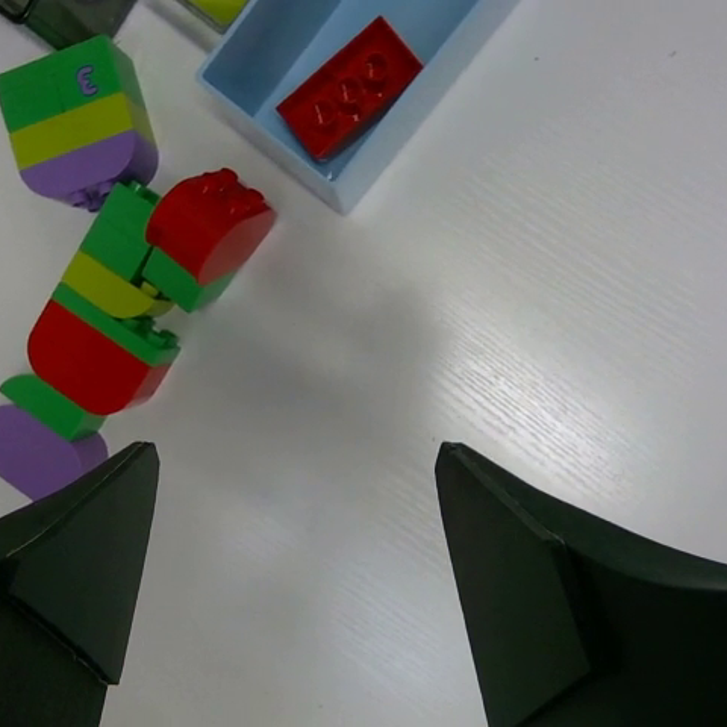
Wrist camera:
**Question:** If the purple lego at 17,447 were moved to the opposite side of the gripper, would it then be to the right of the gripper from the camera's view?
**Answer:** yes

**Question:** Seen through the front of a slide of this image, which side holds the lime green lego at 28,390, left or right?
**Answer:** left

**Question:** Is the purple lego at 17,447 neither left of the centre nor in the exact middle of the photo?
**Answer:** no

